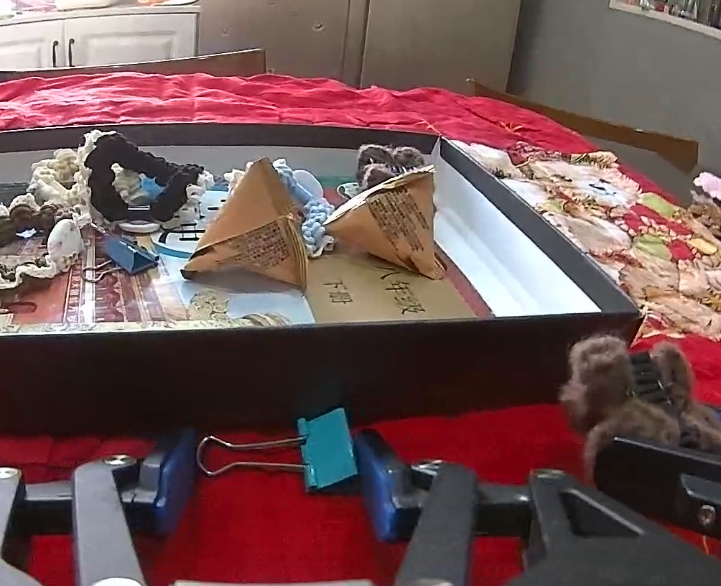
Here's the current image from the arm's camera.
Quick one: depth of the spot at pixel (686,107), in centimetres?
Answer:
95 centimetres
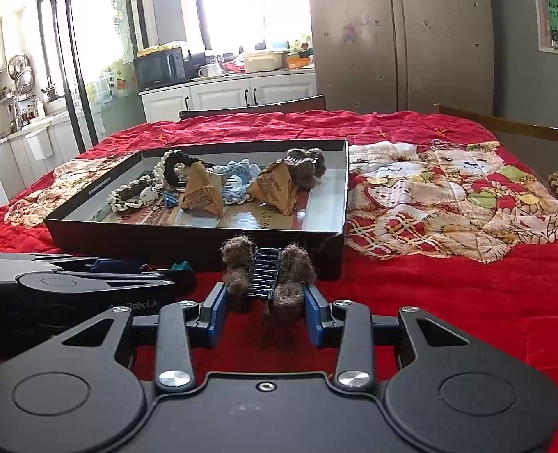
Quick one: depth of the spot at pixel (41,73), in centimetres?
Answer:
255 centimetres
